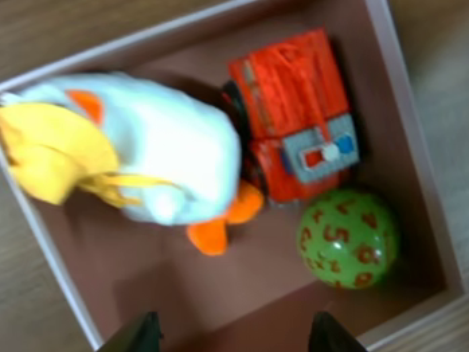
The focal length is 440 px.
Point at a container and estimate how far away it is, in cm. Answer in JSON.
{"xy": [238, 300], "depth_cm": 30.5}
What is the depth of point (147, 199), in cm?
20.6
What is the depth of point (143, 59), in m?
0.250
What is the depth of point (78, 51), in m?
0.265
